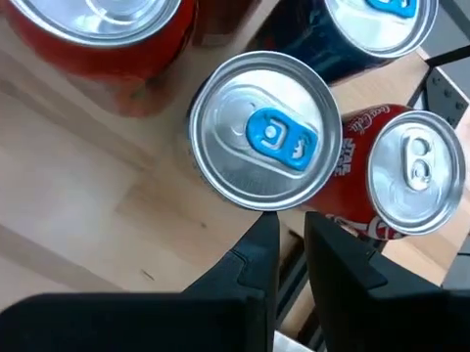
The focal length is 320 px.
Making a two-panel strip of the silver can at (x=264, y=131) and the red Coke can at (x=391, y=194) arranged as they are in the photo, which panel goes on the left, the silver can at (x=264, y=131) or the red Coke can at (x=391, y=194)?
a: the silver can
b: the red Coke can
a
In this frame rotated by 180 degrees, is the red Coke can at (x=391, y=194) to the left or right of the silver can at (x=264, y=131)?
a: left
b: right
a
